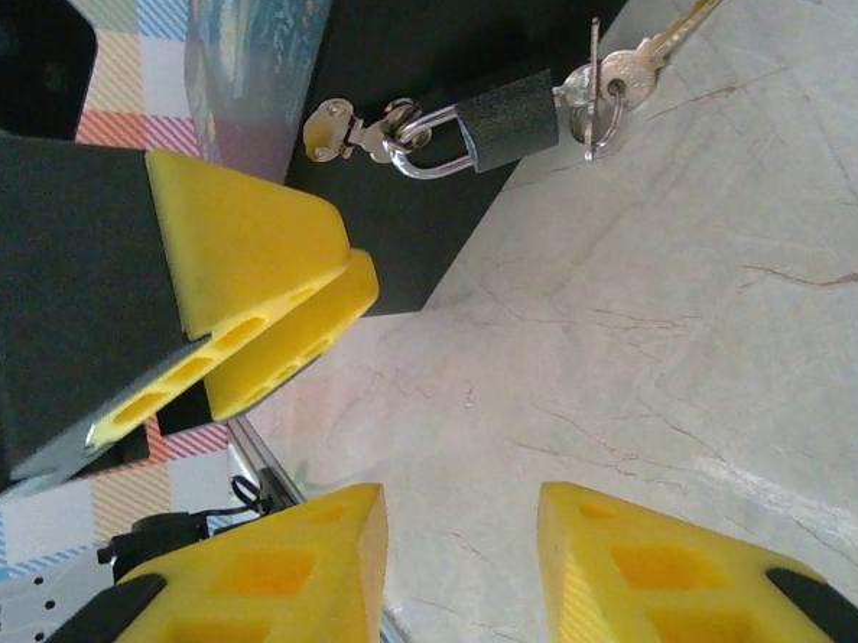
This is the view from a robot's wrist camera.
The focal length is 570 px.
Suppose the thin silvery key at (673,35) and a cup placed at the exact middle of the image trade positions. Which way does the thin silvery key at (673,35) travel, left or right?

Left

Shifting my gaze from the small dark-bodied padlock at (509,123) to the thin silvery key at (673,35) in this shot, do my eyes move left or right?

Right

